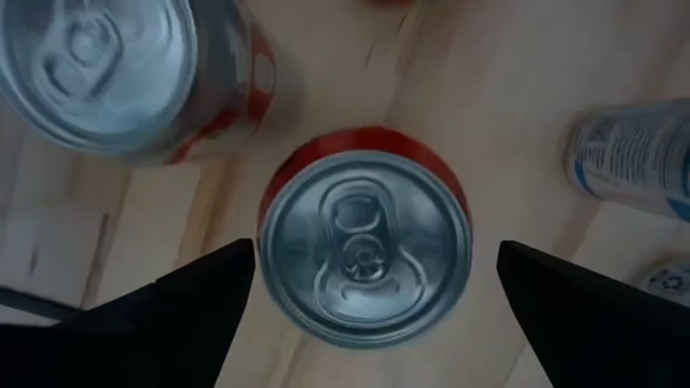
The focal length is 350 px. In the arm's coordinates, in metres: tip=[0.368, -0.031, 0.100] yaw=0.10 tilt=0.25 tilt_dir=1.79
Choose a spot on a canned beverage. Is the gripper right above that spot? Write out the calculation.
Canned beverage: at (364, 232)
Going straight down, the gripper lands at: (379, 257)
Gap right in the image: about -0.004 m
Gap up in the image: about 0.010 m
Image right, in the arm's axes = (cos(yaw), sin(yaw)) = (cos(0.10), sin(0.10)) = (0.995, 0.100)
Image up, in the arm's axes = (-sin(yaw), cos(yaw)) = (-0.100, 0.995)
Move = gap right * image right + gap up * image up = -0.004 * (0.995, 0.100) + 0.010 * (-0.100, 0.995) = (-0.005, 0.010) m
Target = tip + move = (0.368, -0.031) + (-0.005, 0.010) = (0.363, -0.021) m
Distance to move = sqrt((-0.005)^2 + 0.010^2) = 0.011 m
Lined up (within 0.02 m)? 0.011 < 0.02, so yes
